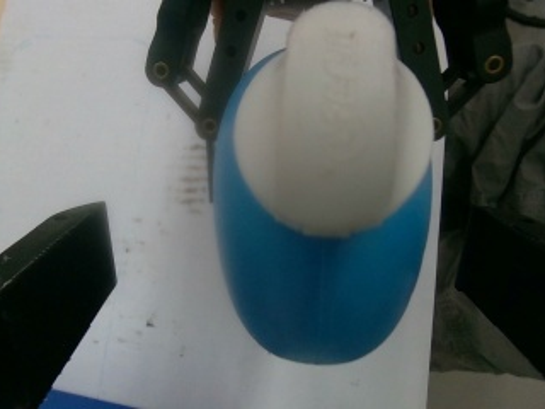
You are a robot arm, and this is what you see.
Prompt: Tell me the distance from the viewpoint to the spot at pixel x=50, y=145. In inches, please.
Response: About 15.2 in.

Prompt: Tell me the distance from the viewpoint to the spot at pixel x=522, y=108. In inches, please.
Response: About 17.3 in.

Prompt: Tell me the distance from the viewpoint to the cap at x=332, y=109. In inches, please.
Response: About 1.9 in.

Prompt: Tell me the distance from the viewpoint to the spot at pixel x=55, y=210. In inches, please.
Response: About 14.8 in.

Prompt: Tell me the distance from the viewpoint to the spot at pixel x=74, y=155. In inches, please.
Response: About 15.1 in.

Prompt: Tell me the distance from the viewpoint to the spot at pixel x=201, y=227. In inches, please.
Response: About 14.3 in.

